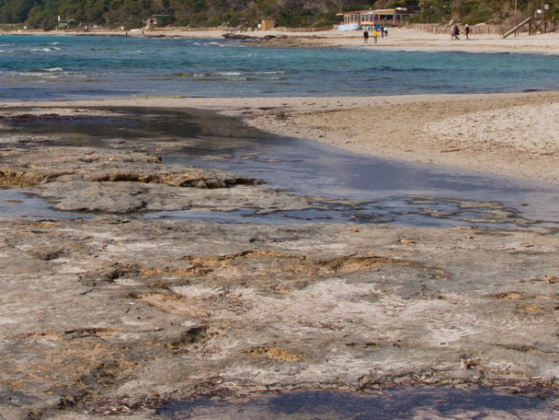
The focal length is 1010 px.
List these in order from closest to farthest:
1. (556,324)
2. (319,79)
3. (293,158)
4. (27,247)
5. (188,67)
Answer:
(556,324) < (27,247) < (293,158) < (319,79) < (188,67)

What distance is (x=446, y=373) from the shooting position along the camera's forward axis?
210 inches

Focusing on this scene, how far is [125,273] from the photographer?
733cm

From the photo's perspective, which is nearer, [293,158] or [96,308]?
[96,308]

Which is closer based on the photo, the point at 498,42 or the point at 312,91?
the point at 312,91

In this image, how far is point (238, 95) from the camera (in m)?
29.3

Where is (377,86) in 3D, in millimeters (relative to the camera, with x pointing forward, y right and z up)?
(33948, 3203, 4153)

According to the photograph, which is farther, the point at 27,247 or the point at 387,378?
the point at 27,247

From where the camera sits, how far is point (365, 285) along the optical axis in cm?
714

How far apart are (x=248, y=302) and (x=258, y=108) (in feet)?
59.6

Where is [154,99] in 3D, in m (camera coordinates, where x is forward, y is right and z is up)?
(27.71, -3.50, 3.05)

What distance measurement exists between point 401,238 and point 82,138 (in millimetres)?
9577

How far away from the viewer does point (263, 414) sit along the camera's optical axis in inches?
185

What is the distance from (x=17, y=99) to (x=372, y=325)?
73.7ft

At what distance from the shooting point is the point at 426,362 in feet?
18.0

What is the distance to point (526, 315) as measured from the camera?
645 centimetres

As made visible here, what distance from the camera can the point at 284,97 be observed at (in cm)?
2851

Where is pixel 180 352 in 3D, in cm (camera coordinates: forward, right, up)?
(554, -55, -77)

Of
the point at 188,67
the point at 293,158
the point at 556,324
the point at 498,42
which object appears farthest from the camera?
the point at 498,42

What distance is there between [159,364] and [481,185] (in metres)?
8.05

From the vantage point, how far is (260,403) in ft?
15.9

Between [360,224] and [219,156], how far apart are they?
19.4ft

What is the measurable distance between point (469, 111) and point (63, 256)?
15.5 meters
